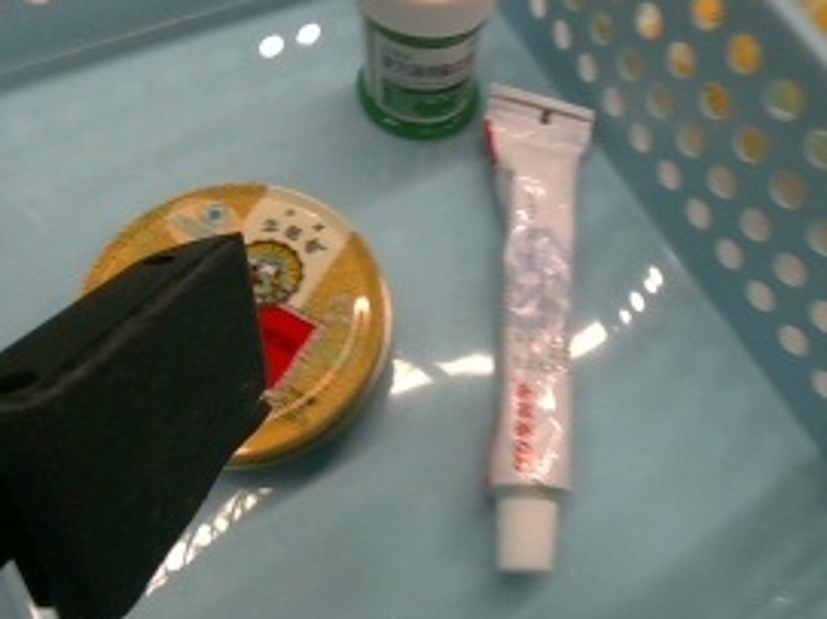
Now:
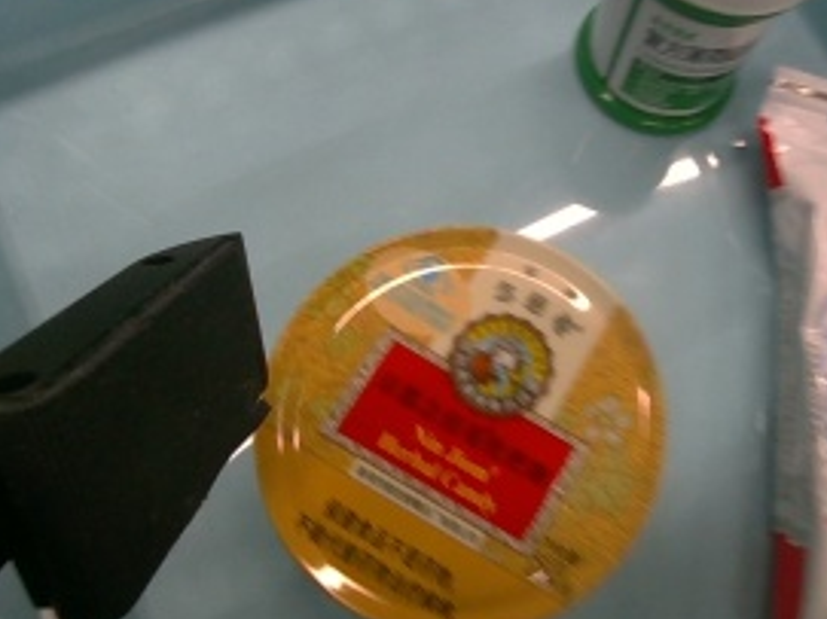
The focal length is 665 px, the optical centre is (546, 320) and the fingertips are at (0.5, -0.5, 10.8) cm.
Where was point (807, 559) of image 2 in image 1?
[498, 405]
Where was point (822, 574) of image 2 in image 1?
[504, 414]
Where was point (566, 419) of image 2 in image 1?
[310, 308]
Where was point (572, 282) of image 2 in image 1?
[320, 217]
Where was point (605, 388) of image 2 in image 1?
[341, 287]
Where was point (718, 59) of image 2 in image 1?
[438, 74]
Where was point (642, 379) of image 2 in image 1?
[369, 280]
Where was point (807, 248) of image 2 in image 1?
[509, 200]
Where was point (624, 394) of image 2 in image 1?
[354, 291]
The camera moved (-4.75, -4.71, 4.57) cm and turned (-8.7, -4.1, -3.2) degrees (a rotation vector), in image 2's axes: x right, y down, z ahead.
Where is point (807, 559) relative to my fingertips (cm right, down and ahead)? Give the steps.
Match in image 1: (498, 405)
Lens distortion: small
Corrected for the turn = (498, 405) rotated by (8.7, 4.1, 3.2) degrees = (544, 302)
Shift in x = 544 - 807 = -263 px
Pixels from centre = 544 - 546 = -2 px
Depth = (focal length × move right - pixels from centre × move ahead) / shift = (665 × (-4.75) - (-2) × 4.57) / (-263) = (-3158.75 - (-9.14)) / (-263) = -3149.61 / (-263) = 12.0 cm
Right of the camera = (x - centre x) × depth / focal length = (807 - 546) × 12.0 / 665 = 4.7 cm
Down from the camera = (y - centre y) × depth / focal length = (559 - 320) × 12.0 / 665 = 4.3 cm
From the fingertips = (right, down, depth) - fingertips = (4.7, 4.3, 12.0) - (0.5, -0.5, 10.8) = (4.2, 4.8, 1.2) cm
Between the fingers? no
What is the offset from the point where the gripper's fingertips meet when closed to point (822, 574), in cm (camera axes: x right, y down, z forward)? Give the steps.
Match in image 1: (504, 414)
Lens distortion: small
Corrected for the turn = (504, 414) rotated by (8.7, 4.1, 3.2) degrees = (550, 311)
Shift in x = 550 - 822 = -272 px
Pixels from centre = 550 - 546 = 4 px
Depth = (focal length × move right - pixels from centre × move ahead) / shift = (665 × (-4.75) - 4 × 4.57) / (-272) = (-3158.75 - 18.28) / (-272) = -3177.03 / (-272) = 11.7 cm
Right of the camera = (x - centre x) × depth / focal length = (822 - 546) × 11.7 / 665 = 4.9 cm
Down from the camera = (y - centre y) × depth / focal length = (574 - 320) × 11.7 / 665 = 4.5 cm
From the fingertips = (right, down, depth) - fingertips = (4.9, 4.5, 11.7) - (0.5, -0.5, 10.8) = (4.4, 5.0, 0.9) cm
Between the fingers? no
